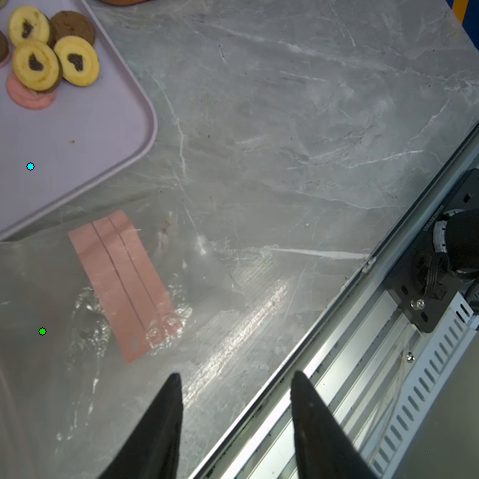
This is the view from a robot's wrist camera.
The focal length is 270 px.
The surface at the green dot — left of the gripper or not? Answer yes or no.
Yes.
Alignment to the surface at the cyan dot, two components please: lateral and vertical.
0.151 m to the left / 0.042 m up.
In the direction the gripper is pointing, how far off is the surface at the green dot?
0.075 m.
